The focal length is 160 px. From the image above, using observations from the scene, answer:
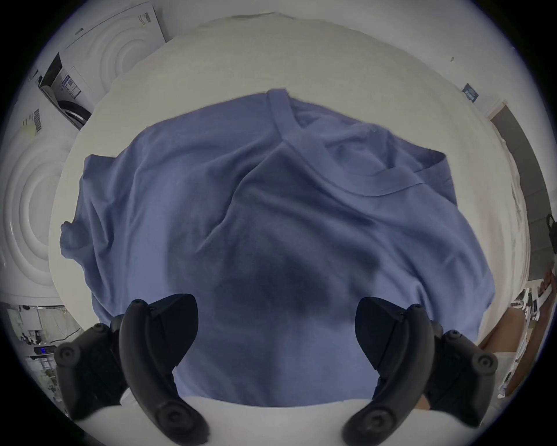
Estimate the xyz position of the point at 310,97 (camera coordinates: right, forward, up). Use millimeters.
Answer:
(35, 144, 139)

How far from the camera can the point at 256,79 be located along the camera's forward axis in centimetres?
15.0

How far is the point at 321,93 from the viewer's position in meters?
0.147

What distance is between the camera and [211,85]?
0.148 metres

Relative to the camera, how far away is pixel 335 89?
0.150m

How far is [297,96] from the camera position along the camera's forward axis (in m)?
0.144

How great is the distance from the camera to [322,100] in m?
0.144

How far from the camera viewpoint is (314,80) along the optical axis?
0.501 feet

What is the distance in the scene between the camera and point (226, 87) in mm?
147

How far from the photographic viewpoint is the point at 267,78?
0.151 meters
